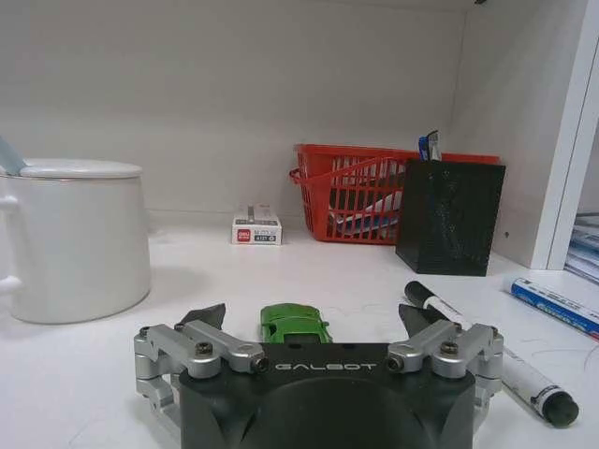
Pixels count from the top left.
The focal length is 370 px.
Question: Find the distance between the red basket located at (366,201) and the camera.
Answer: Estimated at 43.4 centimeters.

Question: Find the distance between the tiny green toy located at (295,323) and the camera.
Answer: Estimated at 20.3 centimeters.

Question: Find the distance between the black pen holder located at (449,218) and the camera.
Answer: Estimated at 34.7 centimeters.

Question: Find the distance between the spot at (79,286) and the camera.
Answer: Estimated at 22.5 centimeters.

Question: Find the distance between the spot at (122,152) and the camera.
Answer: Estimated at 55.8 centimeters.

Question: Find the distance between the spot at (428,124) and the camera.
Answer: Estimated at 58.1 centimeters.

